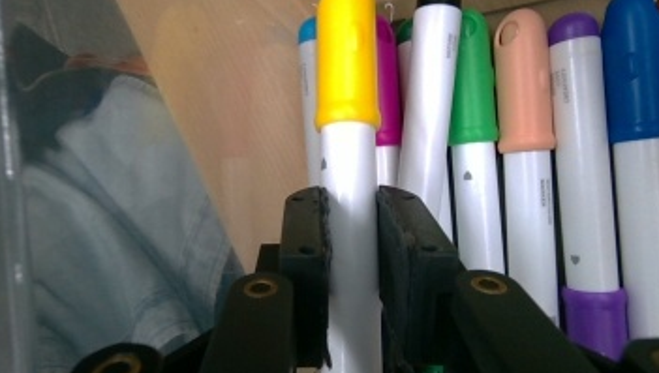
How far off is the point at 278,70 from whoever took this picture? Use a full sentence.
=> From where the picture was taken, the point at 278,70 is about 18.1 centimeters away.
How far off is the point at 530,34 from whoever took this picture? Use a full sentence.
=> From where the picture was taken, the point at 530,34 is about 13.3 centimeters away.
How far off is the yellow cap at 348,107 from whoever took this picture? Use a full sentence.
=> From where the picture was taken, the yellow cap at 348,107 is about 9.6 centimeters away.
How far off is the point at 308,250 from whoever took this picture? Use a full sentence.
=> From where the picture was taken, the point at 308,250 is about 7.5 centimeters away.
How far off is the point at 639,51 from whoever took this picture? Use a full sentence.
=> From where the picture was taken, the point at 639,51 is about 12.6 centimeters away.
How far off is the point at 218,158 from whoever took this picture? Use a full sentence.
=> From where the picture was taken, the point at 218,158 is about 19.0 centimeters away.
